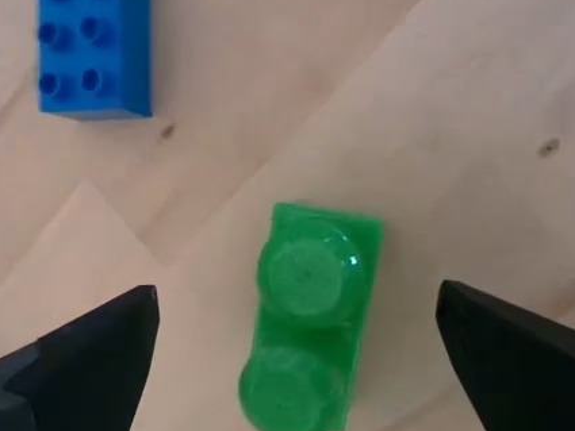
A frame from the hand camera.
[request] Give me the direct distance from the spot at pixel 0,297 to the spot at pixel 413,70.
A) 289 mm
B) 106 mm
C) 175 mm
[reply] C) 175 mm
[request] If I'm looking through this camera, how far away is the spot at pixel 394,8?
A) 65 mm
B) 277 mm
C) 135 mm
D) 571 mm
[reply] C) 135 mm
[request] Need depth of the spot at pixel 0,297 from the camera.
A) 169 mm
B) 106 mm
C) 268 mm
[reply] A) 169 mm
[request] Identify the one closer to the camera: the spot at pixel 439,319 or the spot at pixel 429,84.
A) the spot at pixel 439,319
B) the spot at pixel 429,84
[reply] A) the spot at pixel 439,319
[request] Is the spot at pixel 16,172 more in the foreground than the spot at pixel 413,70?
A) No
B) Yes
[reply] A) No
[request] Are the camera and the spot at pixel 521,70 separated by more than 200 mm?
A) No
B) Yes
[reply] A) No
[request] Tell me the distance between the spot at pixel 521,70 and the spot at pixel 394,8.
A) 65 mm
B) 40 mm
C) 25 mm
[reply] B) 40 mm
